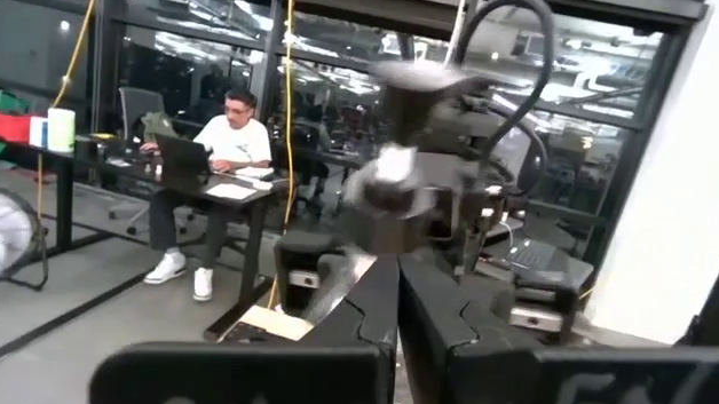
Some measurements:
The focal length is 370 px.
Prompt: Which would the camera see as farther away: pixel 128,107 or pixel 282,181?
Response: Pixel 128,107

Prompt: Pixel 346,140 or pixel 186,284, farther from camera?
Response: Pixel 346,140

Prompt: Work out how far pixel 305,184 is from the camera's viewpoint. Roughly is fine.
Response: 3.6 m

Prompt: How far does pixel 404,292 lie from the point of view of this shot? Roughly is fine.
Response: 0.1 m

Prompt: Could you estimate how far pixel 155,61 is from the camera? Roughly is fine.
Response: 3.5 m

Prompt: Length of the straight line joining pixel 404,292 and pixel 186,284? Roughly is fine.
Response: 2.8 m

